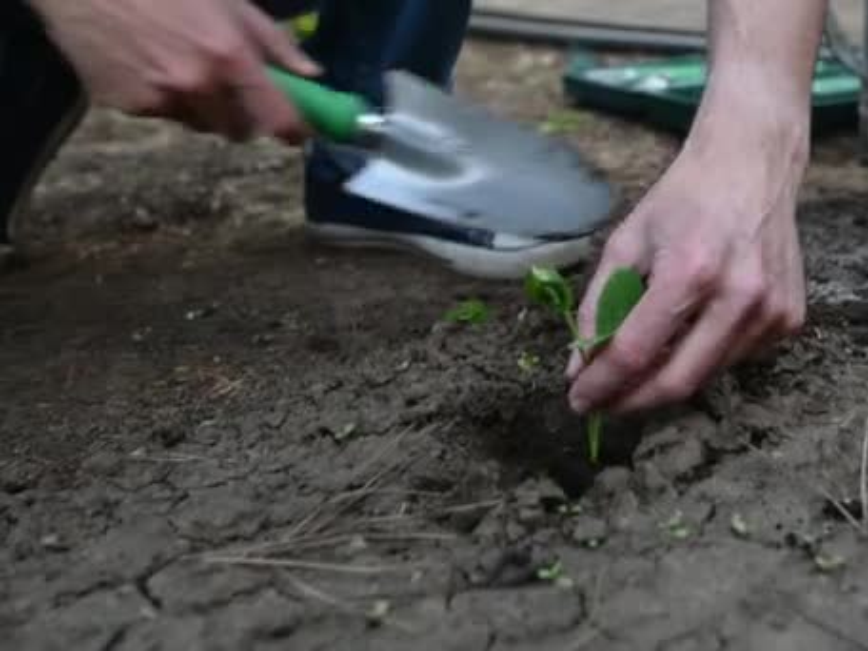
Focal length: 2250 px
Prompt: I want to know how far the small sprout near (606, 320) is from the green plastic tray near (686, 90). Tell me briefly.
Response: About 0.90 metres, straight-line.

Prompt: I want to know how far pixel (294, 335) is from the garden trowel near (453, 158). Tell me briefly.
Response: About 0.20 metres, straight-line.

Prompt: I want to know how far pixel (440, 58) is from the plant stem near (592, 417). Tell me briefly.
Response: About 0.54 metres, straight-line.

